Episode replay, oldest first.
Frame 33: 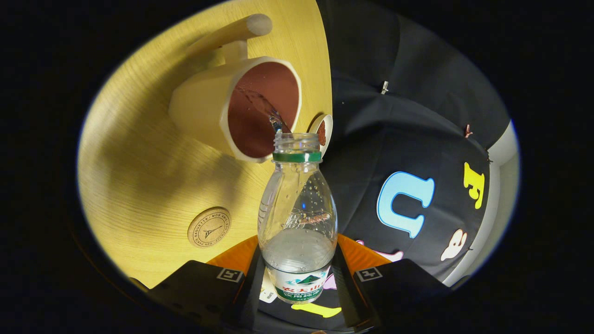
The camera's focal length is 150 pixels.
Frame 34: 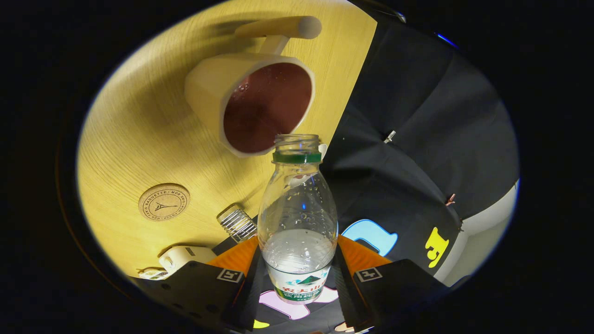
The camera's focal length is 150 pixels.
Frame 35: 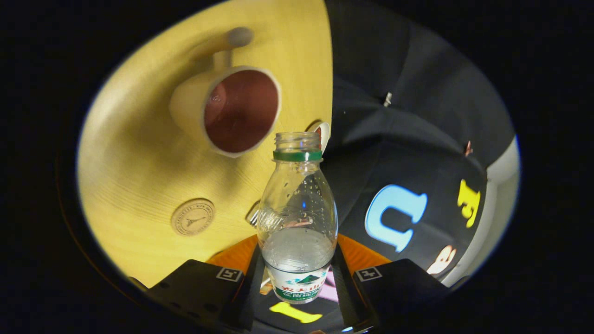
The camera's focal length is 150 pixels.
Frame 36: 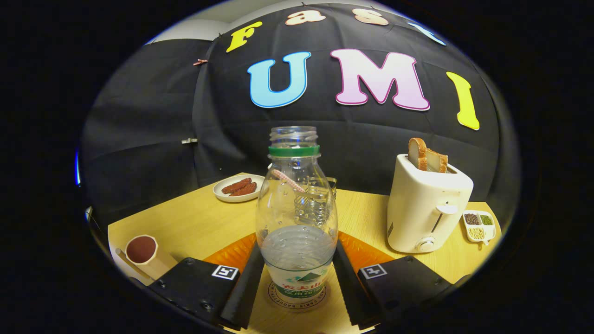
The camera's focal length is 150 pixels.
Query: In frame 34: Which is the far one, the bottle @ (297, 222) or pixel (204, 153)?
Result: pixel (204, 153)
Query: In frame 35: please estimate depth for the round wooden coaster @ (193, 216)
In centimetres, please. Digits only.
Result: 21.4
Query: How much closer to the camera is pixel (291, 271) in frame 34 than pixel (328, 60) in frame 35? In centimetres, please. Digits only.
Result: 27.9
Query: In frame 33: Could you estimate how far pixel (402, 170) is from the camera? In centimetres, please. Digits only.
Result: 61.7
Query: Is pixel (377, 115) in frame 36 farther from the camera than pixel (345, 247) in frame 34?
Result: Yes.
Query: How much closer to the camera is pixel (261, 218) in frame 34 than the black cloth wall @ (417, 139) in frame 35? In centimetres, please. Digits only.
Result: 60.9
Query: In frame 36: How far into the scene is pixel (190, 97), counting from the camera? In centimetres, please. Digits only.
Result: 72.7
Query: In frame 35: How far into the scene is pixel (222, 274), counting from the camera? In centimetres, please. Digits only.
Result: 6.1
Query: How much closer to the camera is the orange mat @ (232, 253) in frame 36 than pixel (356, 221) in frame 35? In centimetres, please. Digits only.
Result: 49.4
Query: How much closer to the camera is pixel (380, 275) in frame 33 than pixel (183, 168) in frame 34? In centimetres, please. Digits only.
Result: 11.3
